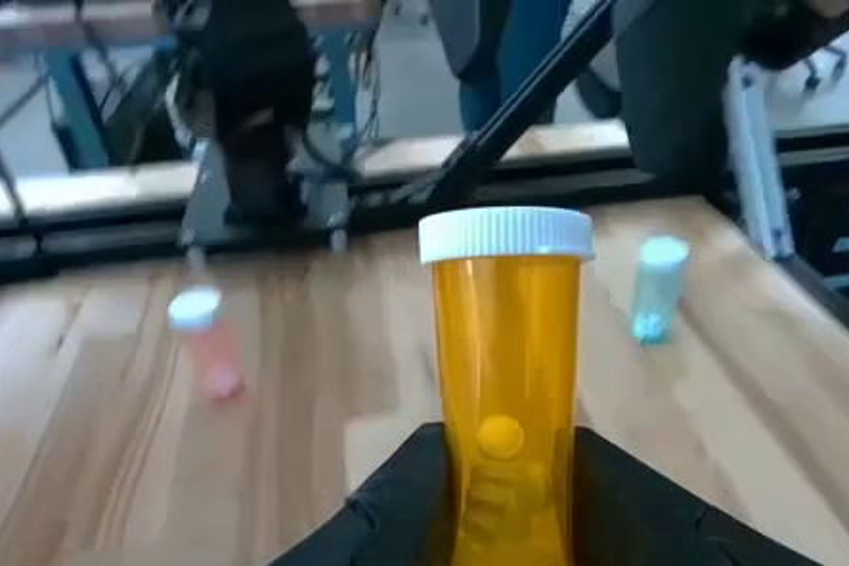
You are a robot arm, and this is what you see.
Q1. Test: the pink bottle at (209,337) width greater than 0.54 in? Yes or no?
A1. Yes

Q2. Tell me the distance from the viewpoint to the white cap at (471,232).
A2. About 3.5 in

Q3. bigger one? the pink bottle at (209,337) vs the white cap at (471,232)
A3. The pink bottle

